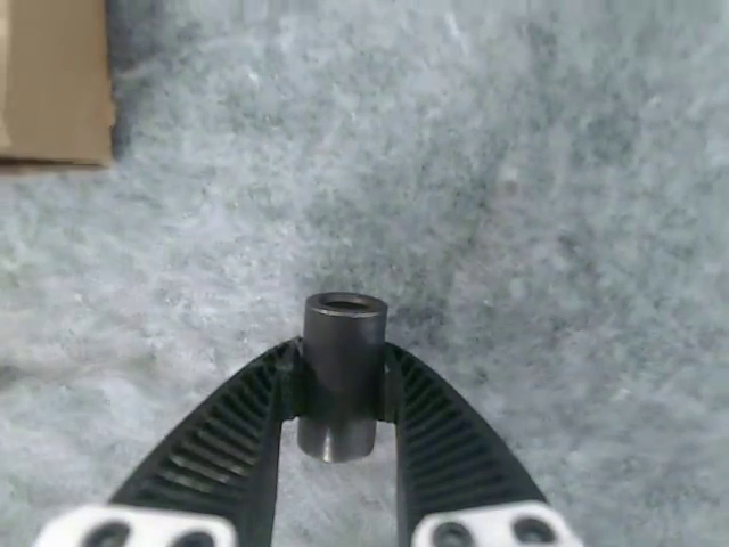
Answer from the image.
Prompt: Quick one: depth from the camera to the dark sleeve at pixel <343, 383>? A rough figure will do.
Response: 11 cm

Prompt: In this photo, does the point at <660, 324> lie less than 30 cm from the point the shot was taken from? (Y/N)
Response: Y

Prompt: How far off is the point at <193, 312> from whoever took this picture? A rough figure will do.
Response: 14 cm

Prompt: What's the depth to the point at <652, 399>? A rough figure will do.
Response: 13 cm

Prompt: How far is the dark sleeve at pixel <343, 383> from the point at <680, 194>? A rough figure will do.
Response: 9 cm

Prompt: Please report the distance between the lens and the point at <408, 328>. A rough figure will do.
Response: 13 cm

